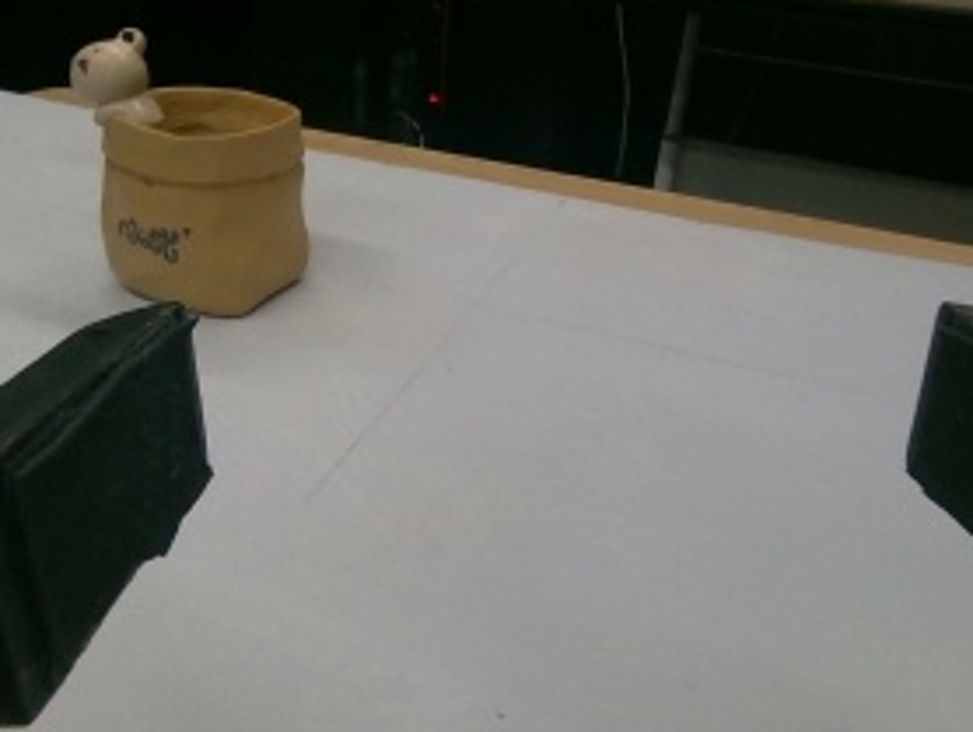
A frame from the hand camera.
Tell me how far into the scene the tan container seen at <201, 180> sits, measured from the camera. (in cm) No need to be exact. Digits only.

28

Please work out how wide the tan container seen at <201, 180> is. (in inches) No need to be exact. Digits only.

3

